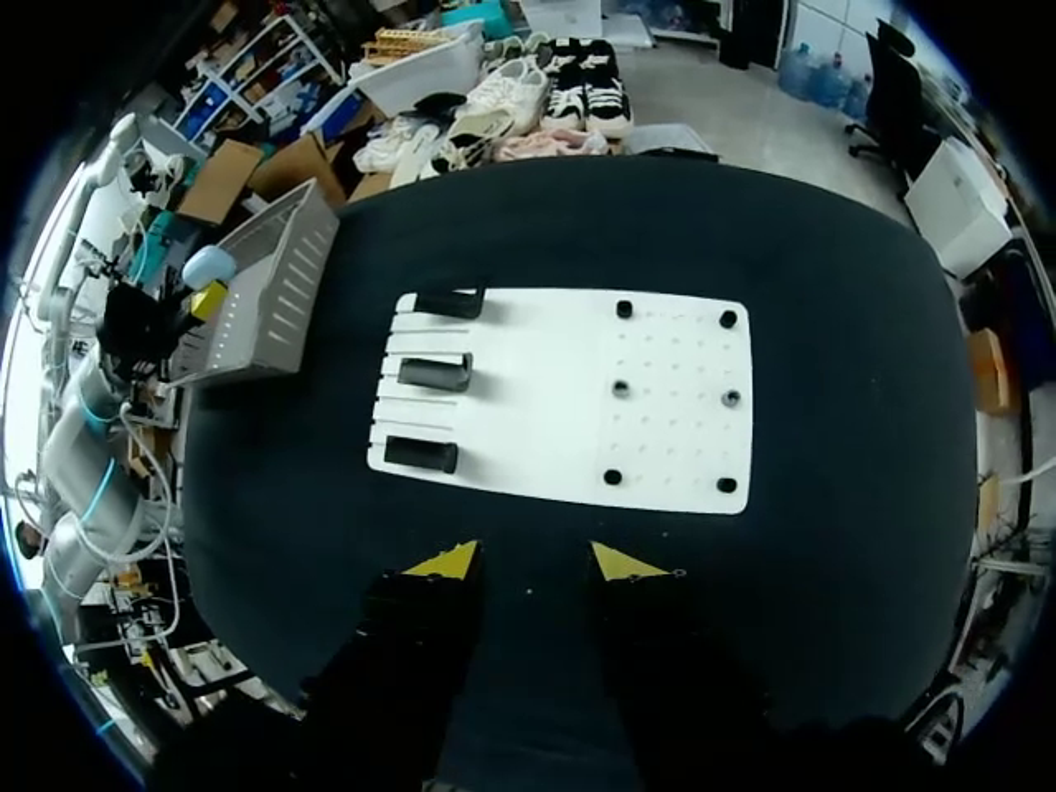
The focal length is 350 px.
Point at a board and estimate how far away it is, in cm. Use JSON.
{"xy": [660, 429], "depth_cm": 22.6}
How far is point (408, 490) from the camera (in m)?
0.266
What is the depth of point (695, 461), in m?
0.217
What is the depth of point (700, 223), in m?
0.254
